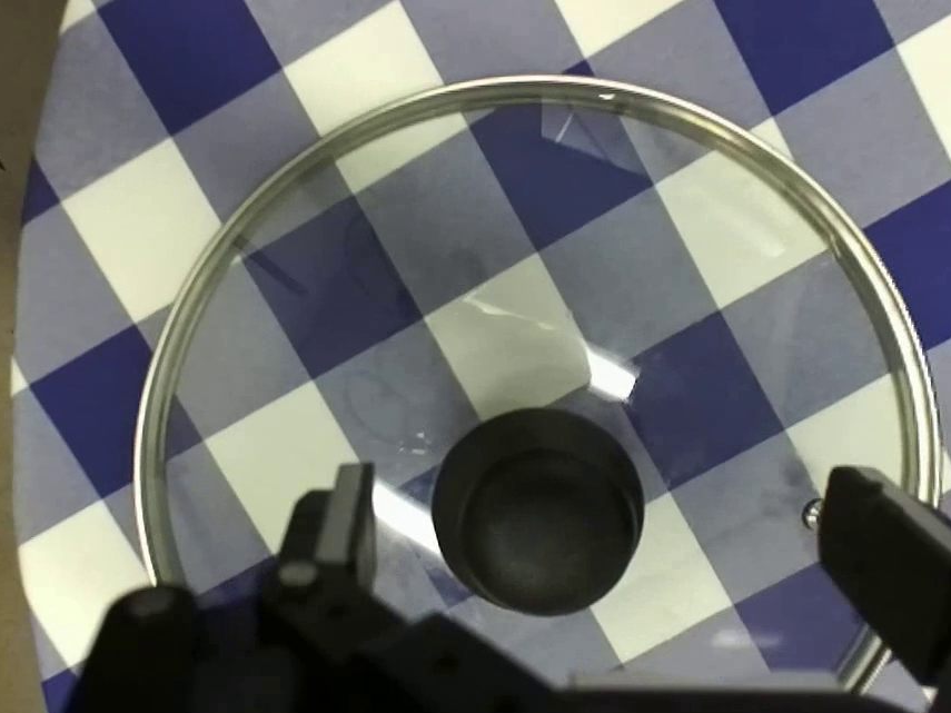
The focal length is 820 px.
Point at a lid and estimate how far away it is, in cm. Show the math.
Pixel: (536, 246)
Edge pixels: (183, 290), (937, 462)
Size in the image = sqrt((937 - 183)^2 + (462 - 290)^2) = 773 px
True size: about 24.0 cm
Distance = focal length * true size / size in the image = 820 * 24.0 / 773 = 25.5 cm
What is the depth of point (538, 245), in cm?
25.4
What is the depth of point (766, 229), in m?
0.251
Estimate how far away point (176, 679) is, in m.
0.093
